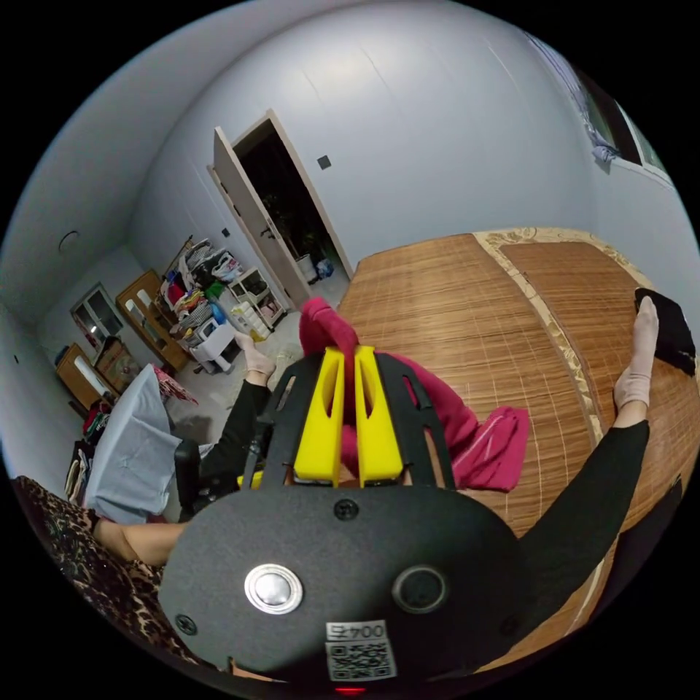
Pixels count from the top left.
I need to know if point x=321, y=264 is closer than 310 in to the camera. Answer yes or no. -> Yes
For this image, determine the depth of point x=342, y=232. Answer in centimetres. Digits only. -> 188.8
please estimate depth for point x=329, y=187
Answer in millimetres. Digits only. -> 1574
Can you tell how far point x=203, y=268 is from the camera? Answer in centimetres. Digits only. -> 212.6
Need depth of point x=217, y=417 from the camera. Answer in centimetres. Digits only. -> 189.3
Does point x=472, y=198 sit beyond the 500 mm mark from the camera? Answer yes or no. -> Yes
